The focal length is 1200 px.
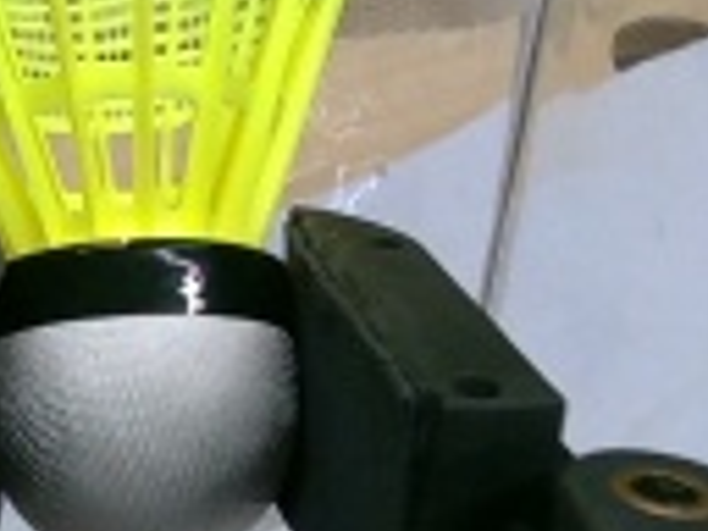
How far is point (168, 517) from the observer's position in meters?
0.088

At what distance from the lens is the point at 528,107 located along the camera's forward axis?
228 millimetres

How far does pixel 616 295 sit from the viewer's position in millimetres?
364

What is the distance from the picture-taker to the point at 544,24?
8.11 inches

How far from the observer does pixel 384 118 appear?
401mm

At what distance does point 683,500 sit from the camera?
8.1cm

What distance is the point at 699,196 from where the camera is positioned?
39.8 centimetres

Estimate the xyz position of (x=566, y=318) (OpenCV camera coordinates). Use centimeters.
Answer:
(5.6, 1.5, 35.5)

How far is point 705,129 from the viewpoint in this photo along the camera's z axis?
0.421 metres

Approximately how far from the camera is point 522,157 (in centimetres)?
24.1
